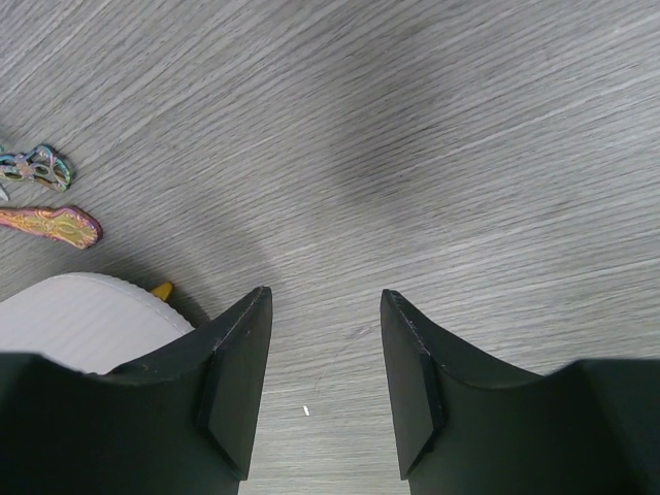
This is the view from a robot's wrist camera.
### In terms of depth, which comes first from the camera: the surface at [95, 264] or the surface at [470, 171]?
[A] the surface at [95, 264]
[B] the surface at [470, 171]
[B]

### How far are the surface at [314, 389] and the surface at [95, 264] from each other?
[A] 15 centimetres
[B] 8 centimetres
[A]

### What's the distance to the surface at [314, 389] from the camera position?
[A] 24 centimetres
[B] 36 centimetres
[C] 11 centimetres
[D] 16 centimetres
[A]

